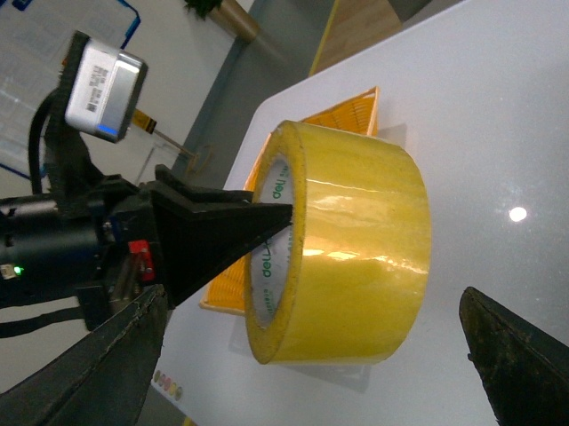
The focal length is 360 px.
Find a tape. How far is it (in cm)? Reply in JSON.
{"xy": [334, 288], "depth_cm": 11.2}
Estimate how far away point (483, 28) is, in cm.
54.4
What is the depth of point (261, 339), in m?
0.14
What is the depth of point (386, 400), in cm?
39.3
